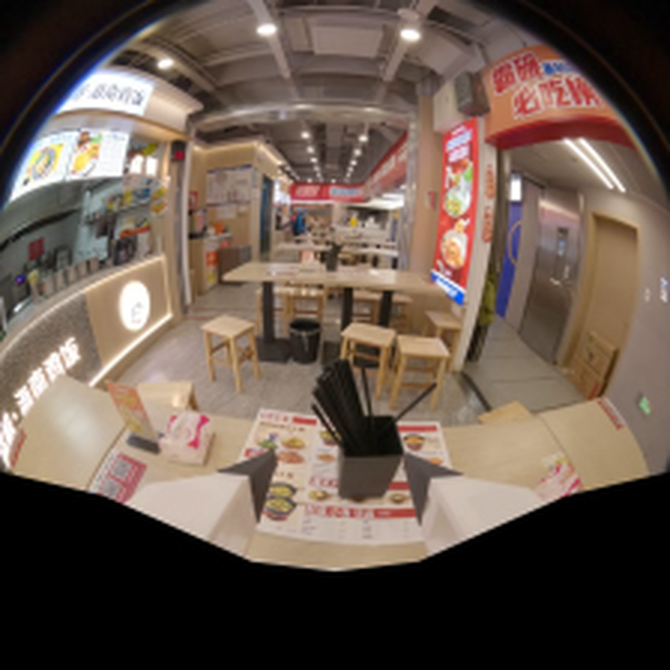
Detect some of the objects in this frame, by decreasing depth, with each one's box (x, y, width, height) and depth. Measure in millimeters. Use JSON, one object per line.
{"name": "wooden stool", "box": [392, 293, 21, 36], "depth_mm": 2552}
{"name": "wooden stool", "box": [422, 311, 42, 60], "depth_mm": 2055}
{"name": "black trash bin", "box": [290, 320, 30, 45], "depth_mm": 2027}
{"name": "red illuminated menu board", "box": [431, 120, 48, 185], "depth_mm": 1861}
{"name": "wooden table", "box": [221, 263, 225, 99], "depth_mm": 1851}
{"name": "wooden stool", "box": [200, 317, 60, 75], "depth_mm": 1691}
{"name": "wooden stool", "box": [341, 323, 54, 75], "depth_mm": 1660}
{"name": "wooden stool", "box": [389, 335, 60, 75], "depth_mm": 1638}
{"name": "tissue packet", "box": [159, 413, 56, 54], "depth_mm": 410}

